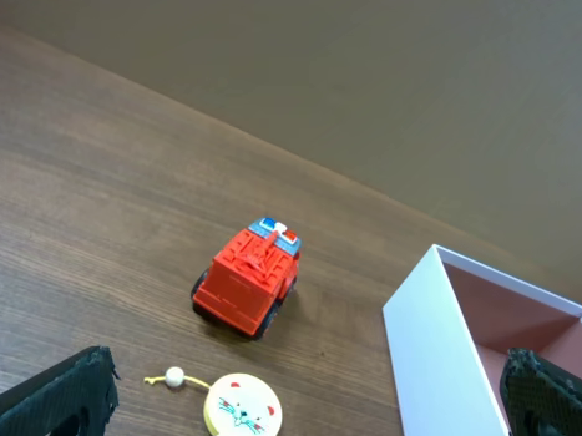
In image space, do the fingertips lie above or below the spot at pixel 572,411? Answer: The fingertips appear above the spot at pixel 572,411 in the shot.
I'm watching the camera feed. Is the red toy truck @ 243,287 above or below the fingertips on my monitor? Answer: In the shot, the red toy truck @ 243,287 is above the fingertips.
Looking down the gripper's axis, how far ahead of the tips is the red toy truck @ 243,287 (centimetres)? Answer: About 15.3 cm, forward only.
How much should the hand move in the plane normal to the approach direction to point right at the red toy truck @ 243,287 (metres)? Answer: Shift 0.044 m to the left and 0.085 m down.
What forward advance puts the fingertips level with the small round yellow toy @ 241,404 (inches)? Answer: Still 4.3 in.
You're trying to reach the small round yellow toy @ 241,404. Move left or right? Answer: Going by the photo, left.
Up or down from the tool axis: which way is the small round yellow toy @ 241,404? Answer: The gripper should go down.
